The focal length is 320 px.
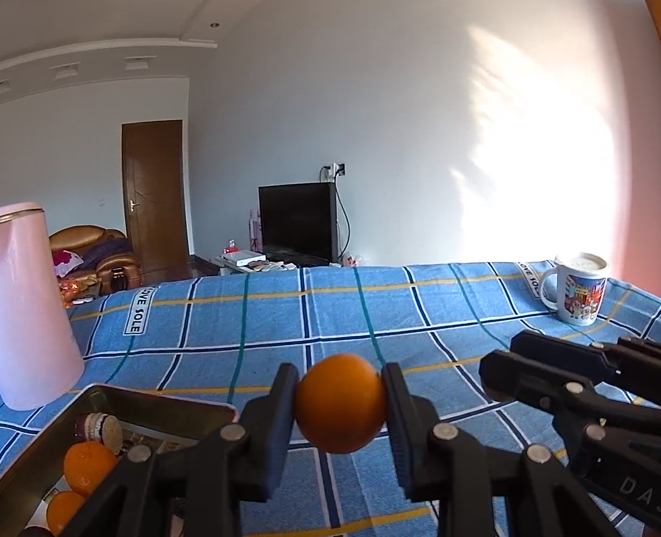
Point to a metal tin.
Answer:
(29,487)

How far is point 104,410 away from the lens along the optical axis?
0.668 feet

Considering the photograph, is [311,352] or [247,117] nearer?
[311,352]

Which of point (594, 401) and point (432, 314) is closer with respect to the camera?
point (594, 401)

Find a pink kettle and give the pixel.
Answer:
(18, 306)

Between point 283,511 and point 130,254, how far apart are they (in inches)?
135.85

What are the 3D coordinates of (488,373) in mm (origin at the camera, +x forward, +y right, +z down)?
(122, 71, 46)

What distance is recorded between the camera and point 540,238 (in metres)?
1.017

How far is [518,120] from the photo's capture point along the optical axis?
970 mm

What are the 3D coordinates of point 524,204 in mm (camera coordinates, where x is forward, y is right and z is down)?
(1042, 746, -262)

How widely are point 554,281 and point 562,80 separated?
943mm

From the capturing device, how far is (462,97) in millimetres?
1121

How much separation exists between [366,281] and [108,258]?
3.162 meters

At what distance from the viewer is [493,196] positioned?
113.7 cm

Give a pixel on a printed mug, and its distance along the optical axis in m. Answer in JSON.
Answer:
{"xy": [578, 288], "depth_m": 0.355}

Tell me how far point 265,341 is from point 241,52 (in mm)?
3100

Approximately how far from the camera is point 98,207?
315.8cm

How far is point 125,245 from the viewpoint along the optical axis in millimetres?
2984

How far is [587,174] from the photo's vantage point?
820 millimetres

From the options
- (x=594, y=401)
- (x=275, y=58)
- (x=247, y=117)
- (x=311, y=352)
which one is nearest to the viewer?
(x=594, y=401)
